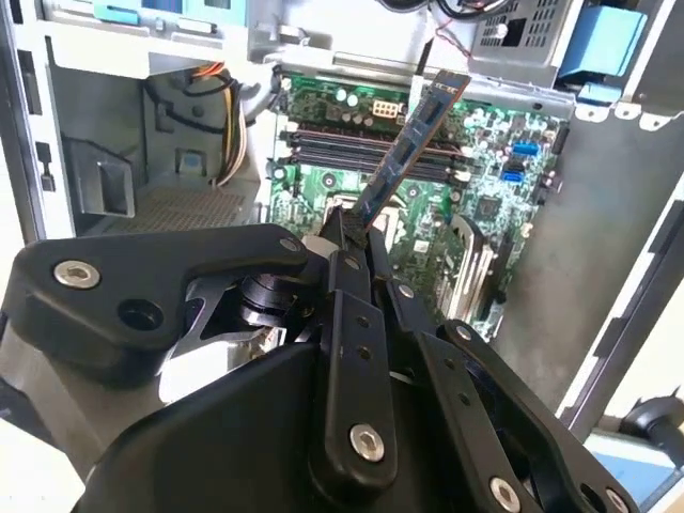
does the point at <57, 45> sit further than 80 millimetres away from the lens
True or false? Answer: true
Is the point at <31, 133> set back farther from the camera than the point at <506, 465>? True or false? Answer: true
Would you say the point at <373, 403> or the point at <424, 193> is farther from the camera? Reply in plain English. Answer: Checking the point at <373, 403> against the point at <424, 193>, the farther from the camera turns out to be the point at <424, 193>.
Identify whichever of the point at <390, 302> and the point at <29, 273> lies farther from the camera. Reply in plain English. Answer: Of the two, the point at <390, 302> and the point at <29, 273>, the farther is the point at <390, 302>.
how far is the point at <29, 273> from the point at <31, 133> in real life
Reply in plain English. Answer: The segment joining the point at <31, 133> and the point at <29, 273> has a length of 175 millimetres.
